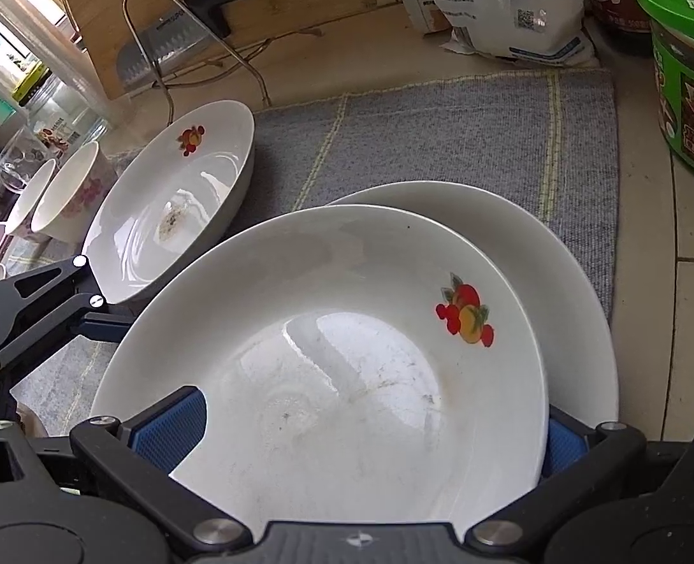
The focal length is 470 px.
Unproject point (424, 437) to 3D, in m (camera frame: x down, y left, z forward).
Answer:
(0.049, -0.024, 0.143)

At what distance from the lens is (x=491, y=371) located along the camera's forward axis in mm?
127

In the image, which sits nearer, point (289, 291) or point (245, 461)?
point (245, 461)

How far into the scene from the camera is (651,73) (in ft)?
0.649

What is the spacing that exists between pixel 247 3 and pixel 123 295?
0.753ft

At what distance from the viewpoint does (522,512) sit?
60 millimetres

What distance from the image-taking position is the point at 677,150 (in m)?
0.165

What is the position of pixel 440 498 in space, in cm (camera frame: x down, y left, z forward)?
(6.3, -2.7, 12.7)

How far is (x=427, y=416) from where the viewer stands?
145mm

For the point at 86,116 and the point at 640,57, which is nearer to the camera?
the point at 640,57

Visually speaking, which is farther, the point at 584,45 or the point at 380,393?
the point at 584,45

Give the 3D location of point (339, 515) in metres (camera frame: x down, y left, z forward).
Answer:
(0.074, 0.003, 0.138)

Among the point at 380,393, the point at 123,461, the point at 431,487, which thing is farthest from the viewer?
the point at 380,393

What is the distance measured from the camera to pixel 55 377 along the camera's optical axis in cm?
33.4

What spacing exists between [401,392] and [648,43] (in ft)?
0.740

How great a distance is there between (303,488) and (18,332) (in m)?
0.156

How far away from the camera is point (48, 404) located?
0.320 meters

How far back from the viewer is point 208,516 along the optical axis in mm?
61

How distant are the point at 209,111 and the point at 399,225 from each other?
0.261m

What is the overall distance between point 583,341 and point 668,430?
55 mm

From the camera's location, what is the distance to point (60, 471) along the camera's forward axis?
0.269ft

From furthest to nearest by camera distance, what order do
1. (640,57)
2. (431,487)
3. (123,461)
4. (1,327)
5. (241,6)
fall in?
(241,6) → (640,57) → (1,327) → (431,487) → (123,461)

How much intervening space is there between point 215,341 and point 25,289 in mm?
113
